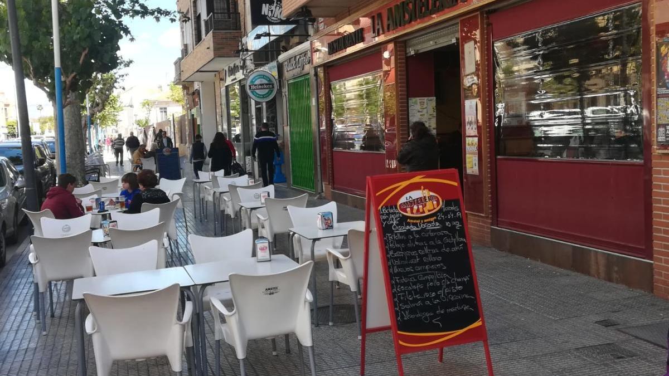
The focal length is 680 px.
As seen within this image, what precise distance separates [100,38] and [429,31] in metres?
7.70

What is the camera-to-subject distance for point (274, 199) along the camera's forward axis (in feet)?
27.4

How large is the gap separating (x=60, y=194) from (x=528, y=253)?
595 centimetres

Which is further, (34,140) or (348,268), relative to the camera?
(34,140)

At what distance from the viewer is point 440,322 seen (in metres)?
4.52

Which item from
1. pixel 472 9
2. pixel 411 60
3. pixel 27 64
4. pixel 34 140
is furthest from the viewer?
pixel 34 140

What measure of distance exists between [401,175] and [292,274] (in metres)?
0.99

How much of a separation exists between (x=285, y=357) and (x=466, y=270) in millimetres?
1724

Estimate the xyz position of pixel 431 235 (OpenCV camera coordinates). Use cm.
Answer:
(66, 32, 459)

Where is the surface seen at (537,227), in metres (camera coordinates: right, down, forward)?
(2.46, 0.48, 8.19)

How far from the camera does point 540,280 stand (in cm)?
718

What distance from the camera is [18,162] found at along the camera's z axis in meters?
16.8

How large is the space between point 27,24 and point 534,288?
39.0ft

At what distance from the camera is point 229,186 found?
34.5 ft

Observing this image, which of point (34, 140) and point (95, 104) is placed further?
point (95, 104)

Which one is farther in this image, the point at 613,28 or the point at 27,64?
the point at 27,64

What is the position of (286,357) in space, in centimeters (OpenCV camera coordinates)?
(-38, 137, 545)

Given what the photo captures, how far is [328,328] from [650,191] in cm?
327

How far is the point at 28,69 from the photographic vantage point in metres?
14.7

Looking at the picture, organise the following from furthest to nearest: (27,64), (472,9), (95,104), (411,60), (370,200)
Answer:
(95,104)
(27,64)
(411,60)
(472,9)
(370,200)

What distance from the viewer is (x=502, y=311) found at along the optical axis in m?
6.21

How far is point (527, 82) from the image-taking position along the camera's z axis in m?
8.23

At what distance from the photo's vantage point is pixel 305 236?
6.27 metres
